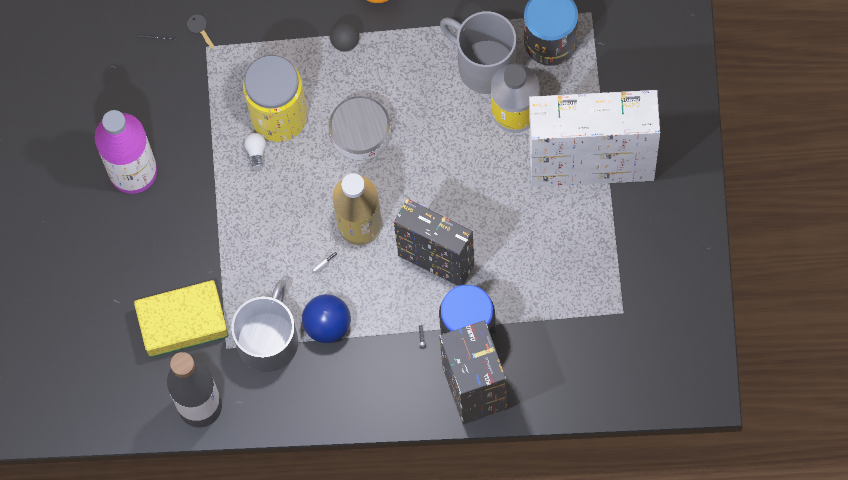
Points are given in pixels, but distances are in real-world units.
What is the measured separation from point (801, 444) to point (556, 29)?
2.979 feet

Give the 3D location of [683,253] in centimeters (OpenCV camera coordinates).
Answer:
(35.6, 1.9, 426.8)

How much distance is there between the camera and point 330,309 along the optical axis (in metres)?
4.19

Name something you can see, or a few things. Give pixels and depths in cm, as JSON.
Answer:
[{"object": "box", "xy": [593, 138], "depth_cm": 411.0}, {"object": "bottle", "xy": [193, 391], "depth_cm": 406.6}]

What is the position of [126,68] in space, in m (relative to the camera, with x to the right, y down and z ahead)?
(-0.418, -0.241, 4.371)

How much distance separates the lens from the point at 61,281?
4.28 m

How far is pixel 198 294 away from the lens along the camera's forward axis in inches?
166.50

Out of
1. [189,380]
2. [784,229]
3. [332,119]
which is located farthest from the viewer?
[784,229]

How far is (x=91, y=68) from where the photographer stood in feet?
14.35

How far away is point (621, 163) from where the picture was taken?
421.8 centimetres

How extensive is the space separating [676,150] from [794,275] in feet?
2.09

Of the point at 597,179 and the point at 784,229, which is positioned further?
the point at 784,229

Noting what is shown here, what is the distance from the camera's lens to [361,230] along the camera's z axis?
4219 mm

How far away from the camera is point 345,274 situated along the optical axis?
4273 mm

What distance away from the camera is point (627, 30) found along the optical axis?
4364mm

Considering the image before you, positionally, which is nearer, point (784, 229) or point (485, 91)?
point (485, 91)

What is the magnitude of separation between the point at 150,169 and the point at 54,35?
26.6 cm

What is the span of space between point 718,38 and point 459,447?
31.08 inches
